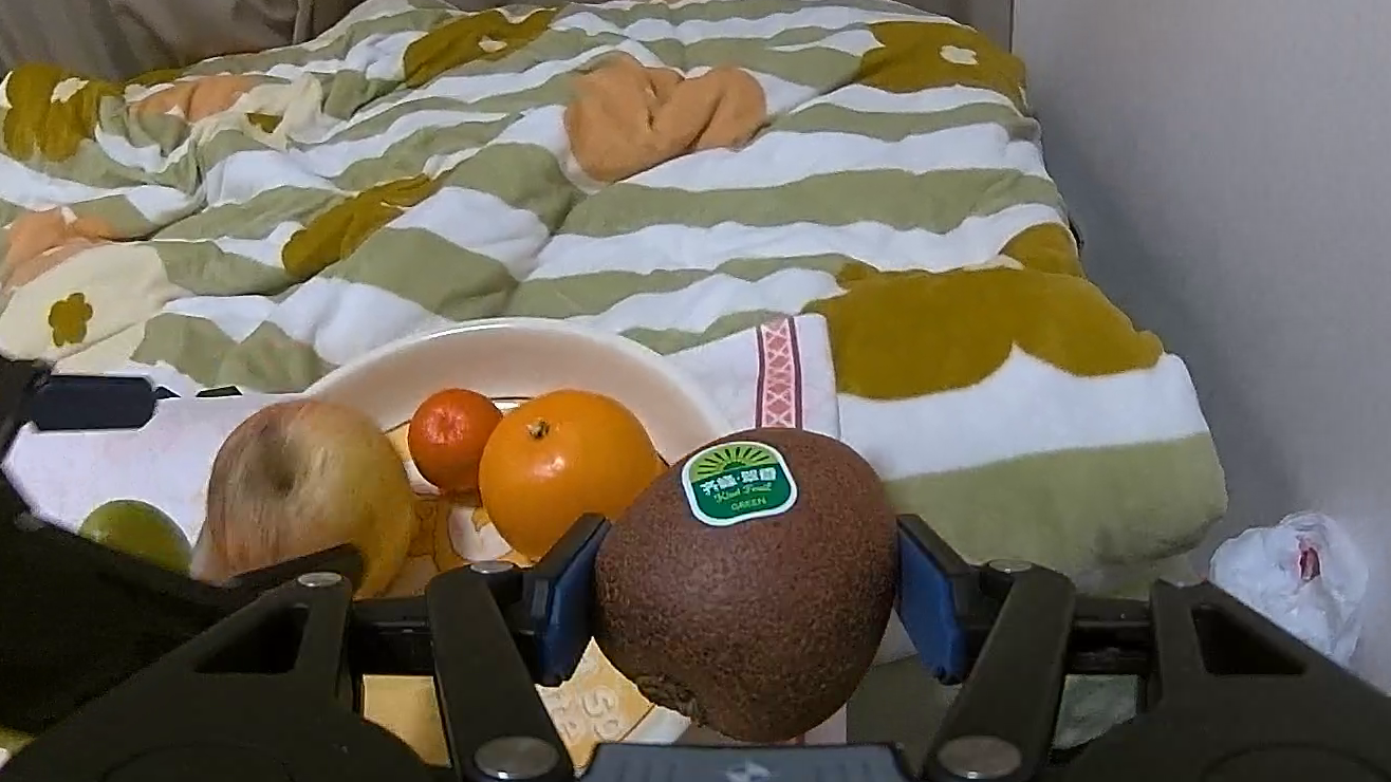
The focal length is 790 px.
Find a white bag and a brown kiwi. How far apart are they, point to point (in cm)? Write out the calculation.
White bag: pixel (1300, 572), depth ≈ 48.2 cm
Brown kiwi: pixel (747, 619), depth ≈ 10.7 cm
Difference in the image plane ≈ 45.1 cm
Depth difference = 48.2 − 10.7 = 37.5 cm
Distance = √(difference in the image plane² + depth difference²) = √(45.1² + 37.5²) = 58.7 cm
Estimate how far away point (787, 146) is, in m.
0.787
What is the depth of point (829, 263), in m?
0.616
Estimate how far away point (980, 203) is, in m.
0.685
